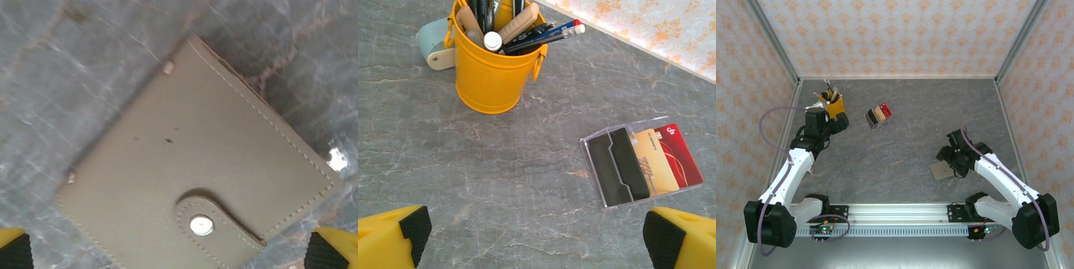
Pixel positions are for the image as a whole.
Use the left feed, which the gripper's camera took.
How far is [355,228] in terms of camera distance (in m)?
0.151

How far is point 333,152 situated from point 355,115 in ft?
0.057

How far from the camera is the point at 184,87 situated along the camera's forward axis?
13.4 cm

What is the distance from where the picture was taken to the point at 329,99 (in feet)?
0.445

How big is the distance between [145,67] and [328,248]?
100 millimetres

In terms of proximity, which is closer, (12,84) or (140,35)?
(140,35)

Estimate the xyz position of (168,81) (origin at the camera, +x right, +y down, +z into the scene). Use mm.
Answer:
(-4, -22, 136)

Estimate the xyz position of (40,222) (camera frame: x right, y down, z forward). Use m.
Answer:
(-0.079, 0.050, 0.191)

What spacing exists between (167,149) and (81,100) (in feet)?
0.171

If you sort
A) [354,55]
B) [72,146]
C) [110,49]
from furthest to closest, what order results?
[72,146] → [110,49] → [354,55]

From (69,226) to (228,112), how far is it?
0.114 metres

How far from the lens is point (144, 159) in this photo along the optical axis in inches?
5.72

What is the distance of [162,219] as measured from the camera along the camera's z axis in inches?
5.95

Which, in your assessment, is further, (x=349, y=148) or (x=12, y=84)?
(x=12, y=84)

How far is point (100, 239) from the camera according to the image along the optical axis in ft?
0.536

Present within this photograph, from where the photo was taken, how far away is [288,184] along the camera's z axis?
13.4 centimetres

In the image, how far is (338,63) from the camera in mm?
131

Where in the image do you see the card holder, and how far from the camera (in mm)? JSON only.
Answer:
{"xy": [189, 179], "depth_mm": 142}
